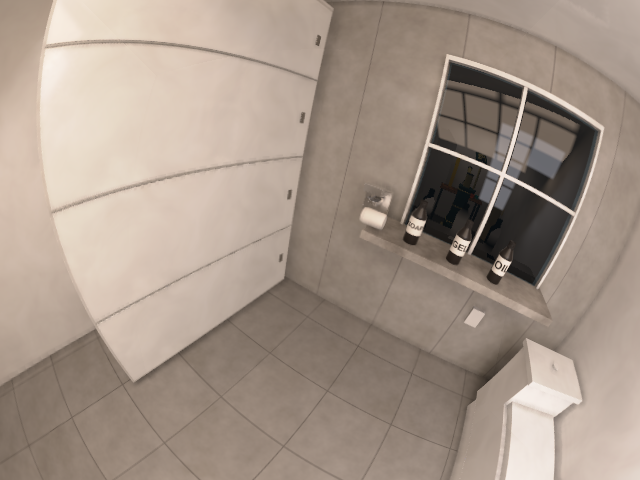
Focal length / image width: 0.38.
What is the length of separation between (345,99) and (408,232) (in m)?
1.026

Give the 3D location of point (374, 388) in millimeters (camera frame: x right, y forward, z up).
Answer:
(390, 1487, -1064)

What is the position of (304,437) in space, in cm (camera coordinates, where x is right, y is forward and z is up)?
(-9.2, 110.7, -117.1)

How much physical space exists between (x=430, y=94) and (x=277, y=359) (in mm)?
2059

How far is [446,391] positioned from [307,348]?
46.63 inches

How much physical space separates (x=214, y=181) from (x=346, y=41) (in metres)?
1.352

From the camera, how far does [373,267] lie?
6.117 feet

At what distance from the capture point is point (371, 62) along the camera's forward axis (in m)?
1.319

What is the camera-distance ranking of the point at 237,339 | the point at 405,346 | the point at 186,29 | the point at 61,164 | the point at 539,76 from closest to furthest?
the point at 61,164 < the point at 186,29 < the point at 539,76 < the point at 237,339 < the point at 405,346

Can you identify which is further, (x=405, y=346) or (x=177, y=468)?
(x=405, y=346)

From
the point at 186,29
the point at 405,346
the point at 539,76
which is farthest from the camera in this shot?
the point at 405,346

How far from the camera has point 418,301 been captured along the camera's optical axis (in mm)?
1746

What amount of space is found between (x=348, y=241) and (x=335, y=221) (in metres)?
0.188

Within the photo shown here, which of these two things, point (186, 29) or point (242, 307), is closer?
point (186, 29)

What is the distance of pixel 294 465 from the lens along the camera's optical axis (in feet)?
3.069

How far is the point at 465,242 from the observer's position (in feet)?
3.732

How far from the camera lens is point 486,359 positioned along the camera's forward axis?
154.6 cm

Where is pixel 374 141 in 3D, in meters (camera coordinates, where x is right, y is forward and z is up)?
(0.370, 1.529, 0.668)

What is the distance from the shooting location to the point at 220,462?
0.850 meters

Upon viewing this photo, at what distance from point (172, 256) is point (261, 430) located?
112.3 cm

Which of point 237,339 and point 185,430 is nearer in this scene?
point 185,430

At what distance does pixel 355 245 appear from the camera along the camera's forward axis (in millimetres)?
1886

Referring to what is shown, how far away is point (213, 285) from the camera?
1494 millimetres
